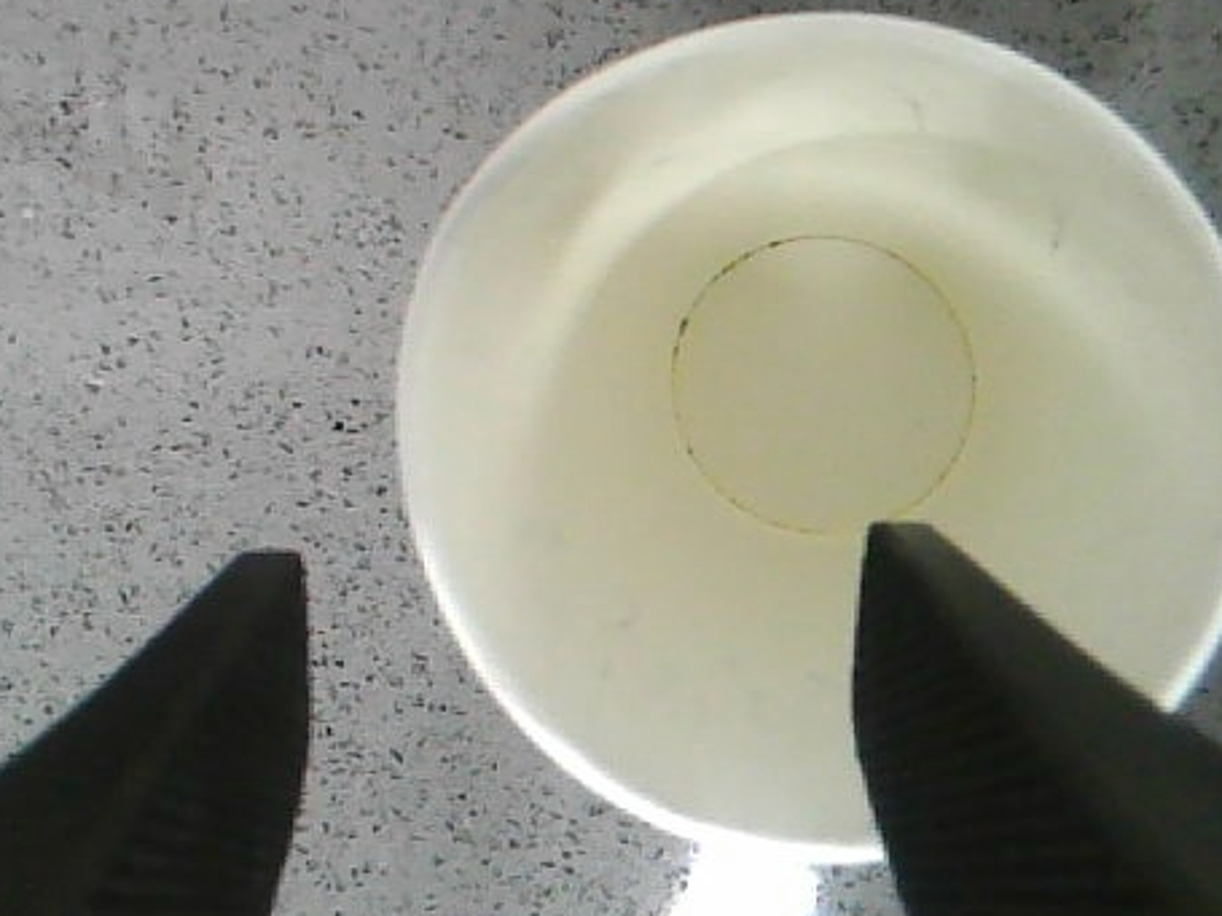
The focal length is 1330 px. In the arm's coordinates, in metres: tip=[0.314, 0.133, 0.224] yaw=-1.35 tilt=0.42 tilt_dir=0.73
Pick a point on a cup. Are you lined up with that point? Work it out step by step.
Cup: at (812, 278)
Where the gripper would land: (722, 437)
Offset right in the picture ≈ 0.016 m
Offset up in the picture ≈ 0.032 m
Picture right, in the arm's axes = (cos(yaw), sin(yaw)) = (cos(-1.35), sin(-1.35)) = (0.219, -0.976)
Picture up, in the arm's axes = (-sin(yaw), cos(yaw)) = (0.976, 0.219)
Move = offset right × picture right + offset up × picture up = 0.016 × (0.219, -0.976) + 0.032 × (0.976, 0.219) = (0.035, -0.009) m
New position = tip + move = (0.314, 0.133) + (0.035, -0.009) = (0.349, 0.124) m
Distance to move = √(0.035² + (-0.009)²) = 0.036 m
Lined up (within 0.02 m)? 0.036 ≥ 0.02, so no
